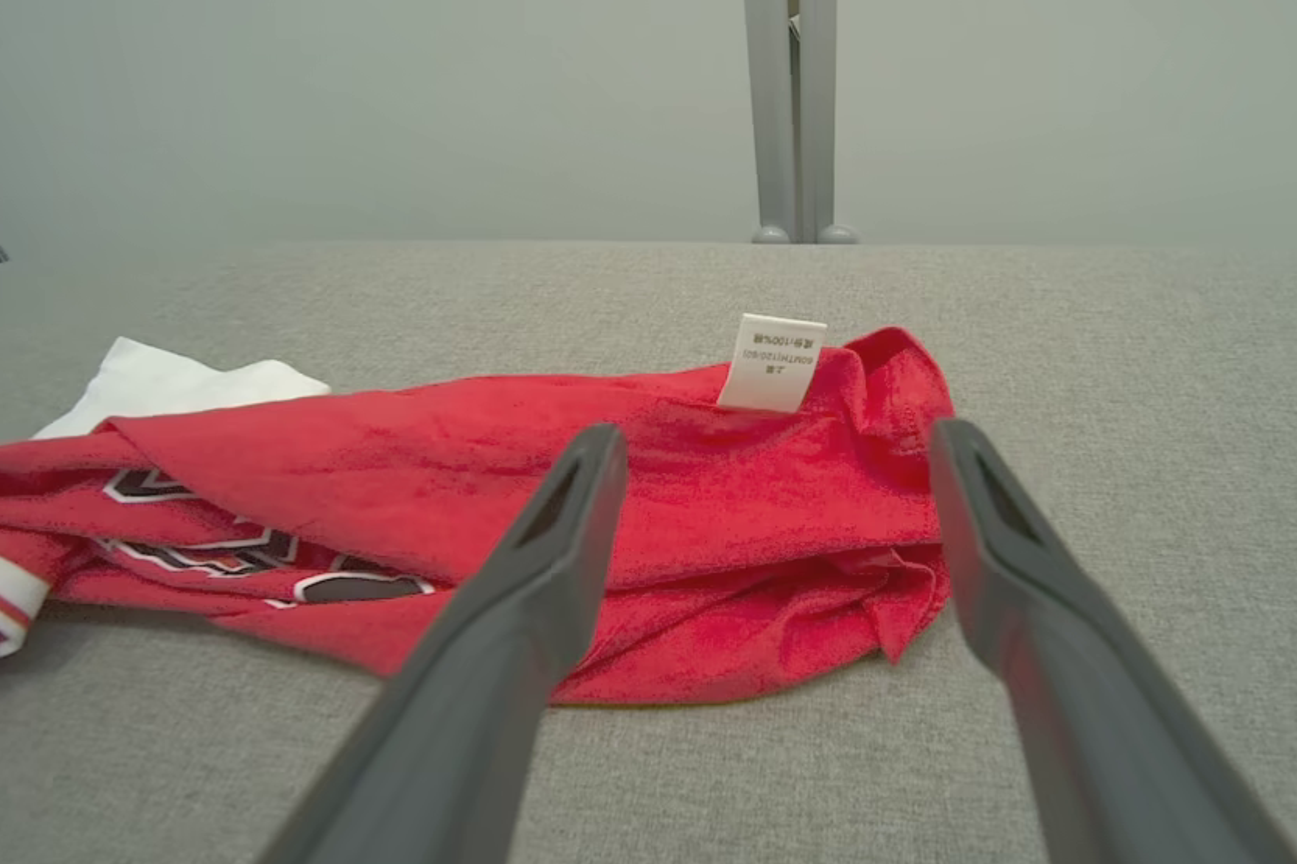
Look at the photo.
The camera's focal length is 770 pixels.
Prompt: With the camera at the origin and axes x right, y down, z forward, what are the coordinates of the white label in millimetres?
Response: (7, -7, 223)

